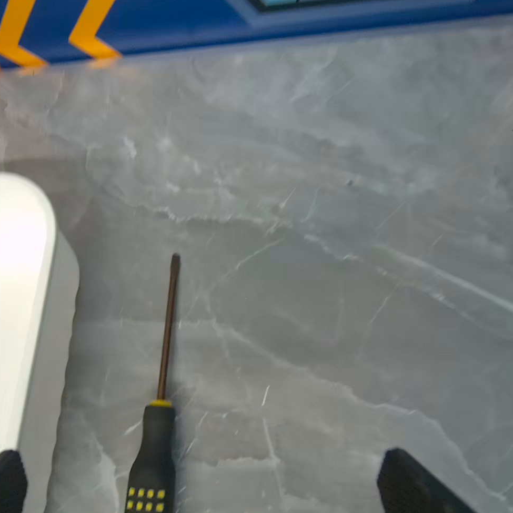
<question>Is the gripper located left or right of the thin shaft at pixel [175, 261] in the camera view?</question>
<answer>right</answer>
<question>Would the fingertips end up short of the thin shaft at pixel [175, 261] if the gripper moved forward exactly 14 in?</question>
<answer>no</answer>
